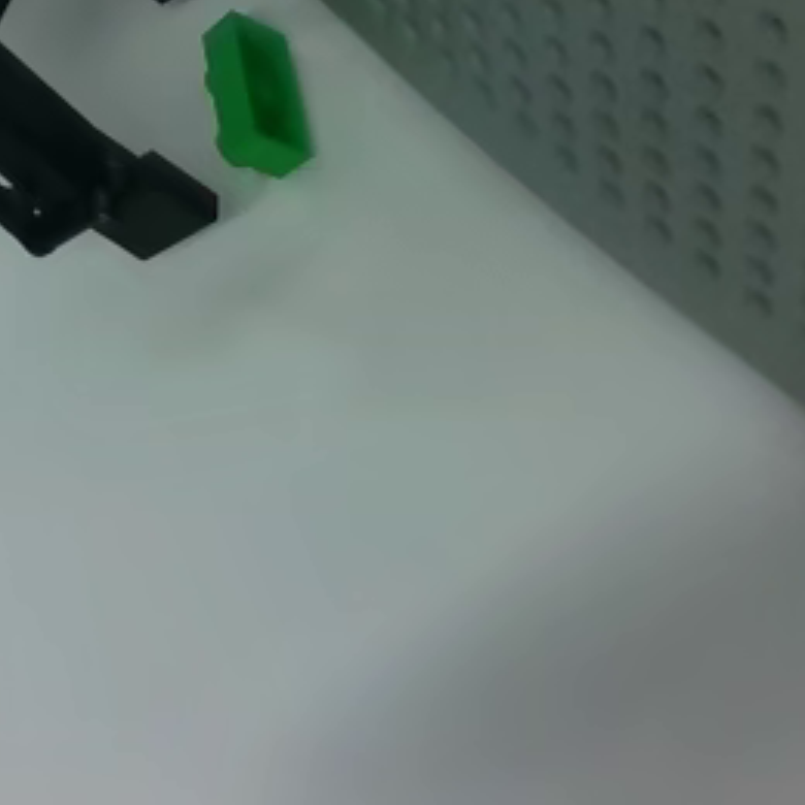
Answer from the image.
Suppose the green block at column 249, row 63 gets bumped rightward in the photo. Does that move it toward the centre?
a: no b: yes
-> b
To tow the green block at column 249, row 63 further from the centre of the photo, which side of it should the rope be tied to, right or left?
a: left b: right
-> a
